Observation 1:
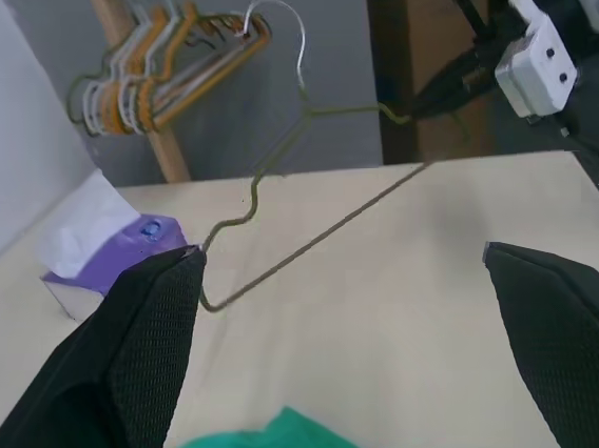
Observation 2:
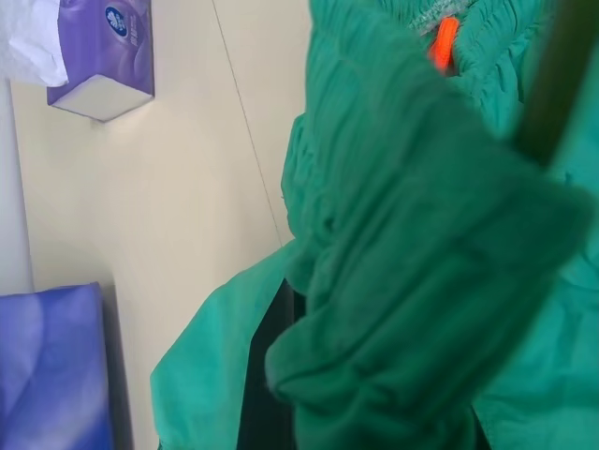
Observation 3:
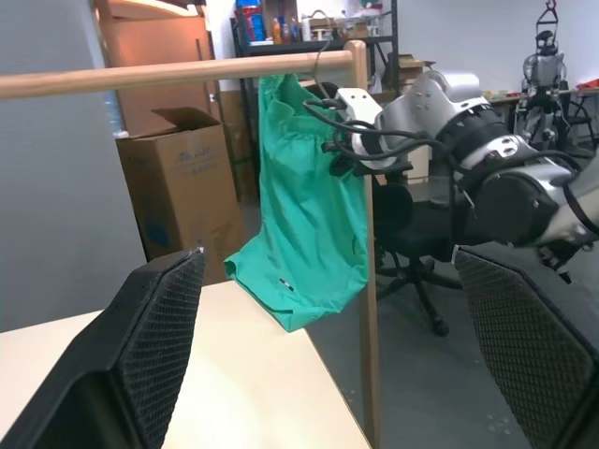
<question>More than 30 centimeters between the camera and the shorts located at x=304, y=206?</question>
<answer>Yes</answer>
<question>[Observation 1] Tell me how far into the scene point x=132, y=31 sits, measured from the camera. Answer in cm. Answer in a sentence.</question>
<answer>The photo places point x=132, y=31 at a depth of 56.5 centimeters.</answer>
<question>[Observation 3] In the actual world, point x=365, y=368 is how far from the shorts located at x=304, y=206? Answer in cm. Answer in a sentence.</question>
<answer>Between point x=365, y=368 and the shorts located at x=304, y=206, the distance is 44.6 centimeters.</answer>
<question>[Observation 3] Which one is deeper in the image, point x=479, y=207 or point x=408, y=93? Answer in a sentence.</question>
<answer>Between point x=408, y=93 and point x=479, y=207, the greater distance from the camera belongs to point x=408, y=93.</answer>
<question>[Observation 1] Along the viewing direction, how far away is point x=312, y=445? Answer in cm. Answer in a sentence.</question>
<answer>Measured from the camera, point x=312, y=445 is 28.1 centimeters away.</answer>
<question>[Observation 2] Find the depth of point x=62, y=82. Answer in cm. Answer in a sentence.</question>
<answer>The camera is separated from point x=62, y=82 by 33.5 centimeters.</answer>
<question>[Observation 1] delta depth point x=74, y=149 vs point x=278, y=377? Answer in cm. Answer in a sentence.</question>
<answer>Depth-wise, point x=74, y=149 exceeds point x=278, y=377 by 40.5 centimeters.</answer>
